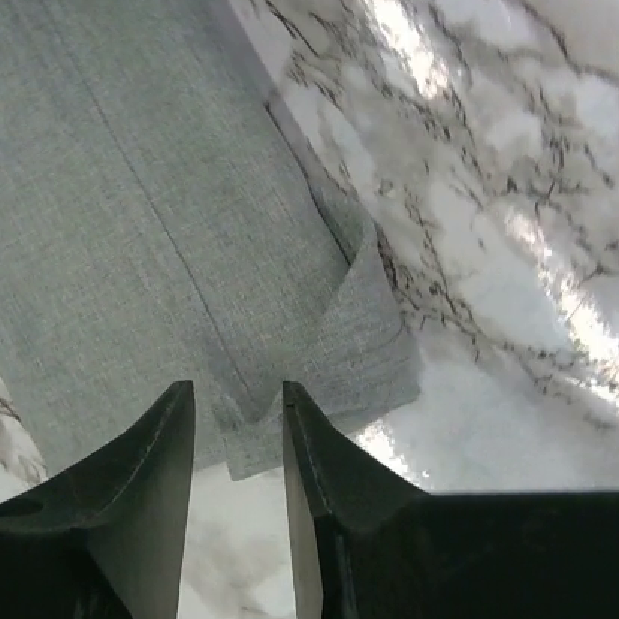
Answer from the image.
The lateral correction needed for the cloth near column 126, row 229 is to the left.
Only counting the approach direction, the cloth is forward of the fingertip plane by 10 centimetres.
